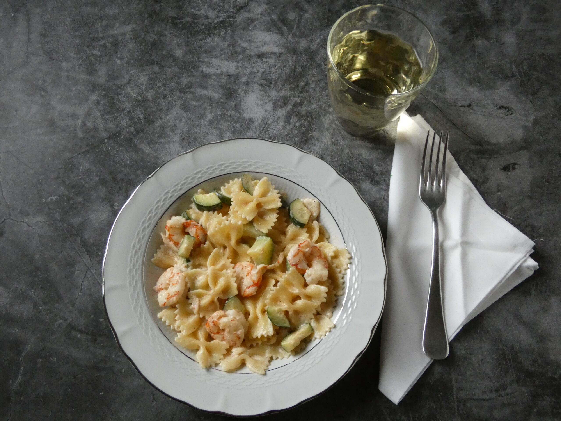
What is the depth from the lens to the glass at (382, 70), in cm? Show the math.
Edges: (369, 5), (369, 135)
Physical size across the view ≈ 11.7 cm
Size in pixels = 135 − 5 = 130 px
Focal length ≈ 520 px
Distance = focal length × physical size / size in pixels = 520 × 11.7 / 130 = 46.8 cm
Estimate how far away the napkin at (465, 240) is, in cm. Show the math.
Edges: (415, 116), (398, 401)
Physical size across the view ≈ 25.3 cm
Size in pixels = √((415 − 398)² + (401 − 116)²) = 286 px
Distance = focal length × physical size / size in pixels = 520 × 25.3 / 286 = 46.0 cm
